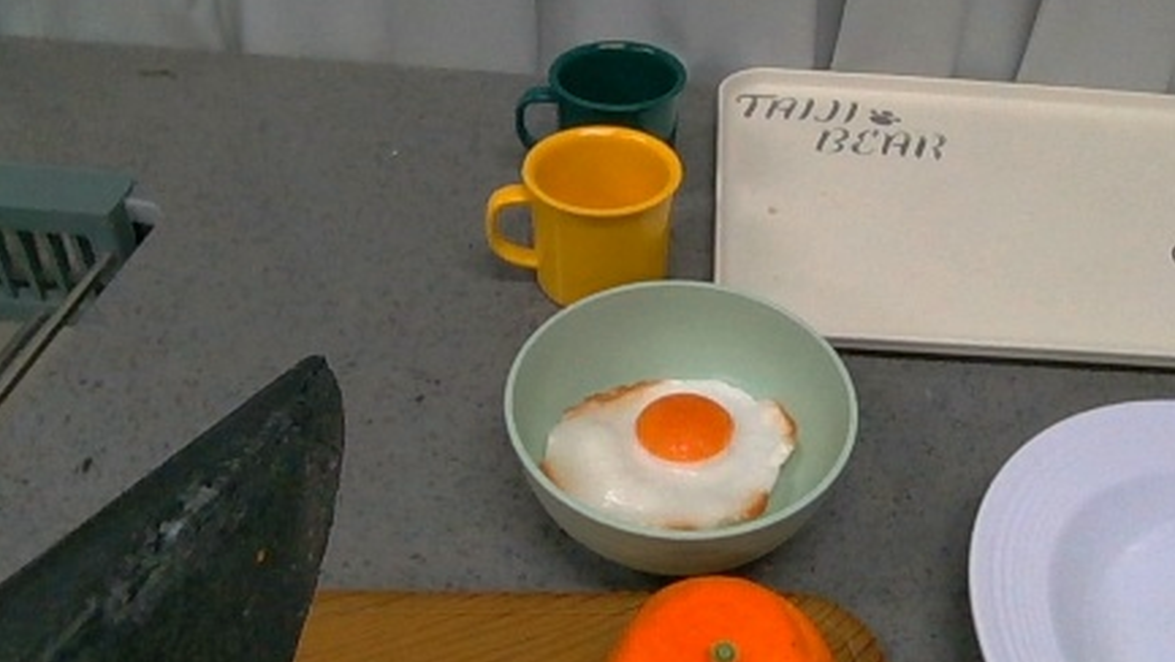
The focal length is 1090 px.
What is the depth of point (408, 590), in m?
0.397
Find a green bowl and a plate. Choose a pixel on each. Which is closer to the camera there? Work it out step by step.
Green bowl: at (666, 326), depth ≈ 46.6 cm
Plate: at (1149, 657), depth ≈ 38.3 cm
Comparison: 38.3 < 46.6
Closer: plate
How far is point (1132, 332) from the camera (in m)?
0.543
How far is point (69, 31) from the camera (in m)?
0.756
